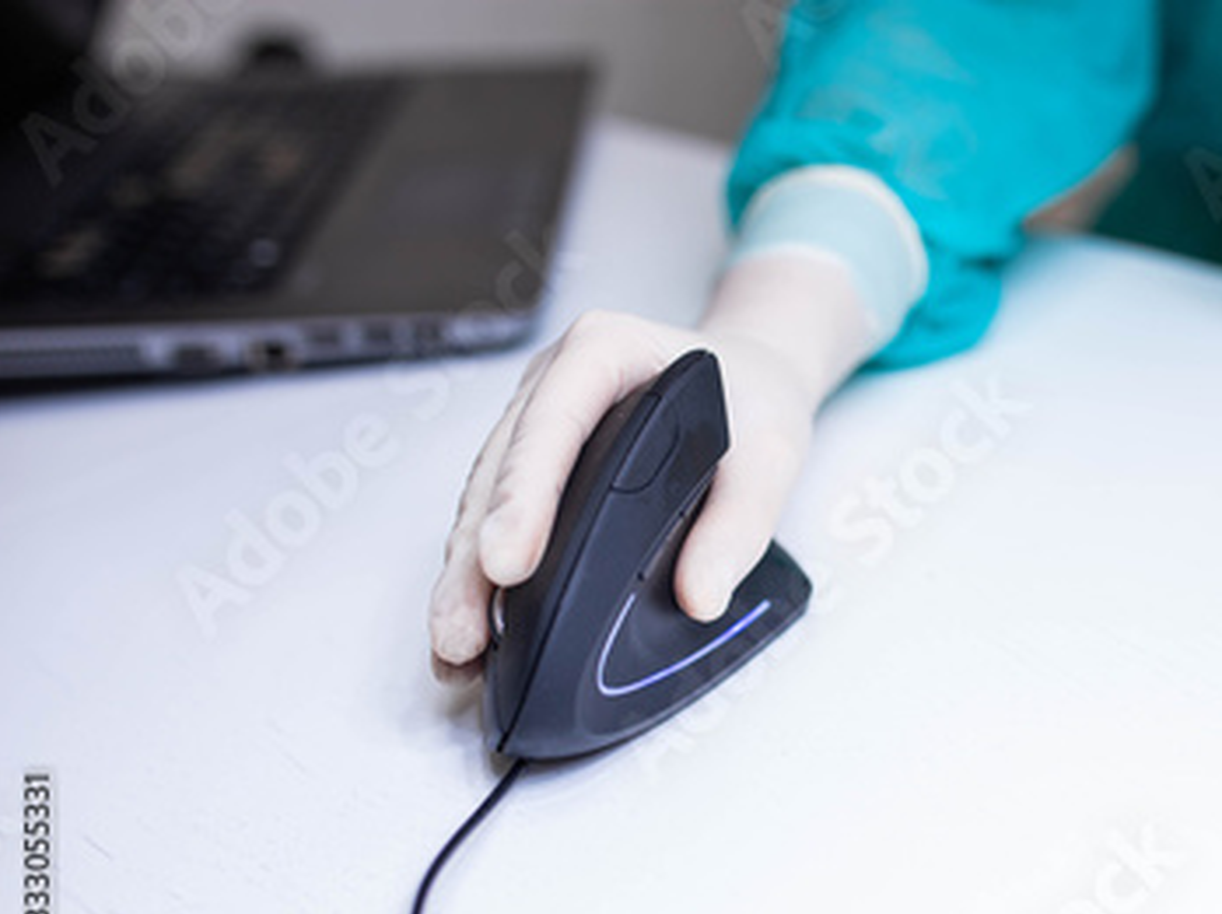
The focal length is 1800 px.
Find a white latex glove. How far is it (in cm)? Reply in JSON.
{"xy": [614, 358], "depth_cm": 46.3}
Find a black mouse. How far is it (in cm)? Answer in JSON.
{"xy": [621, 583], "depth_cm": 41.7}
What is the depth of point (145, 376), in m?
0.61
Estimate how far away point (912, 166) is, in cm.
59.2
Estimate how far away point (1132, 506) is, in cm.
50.4
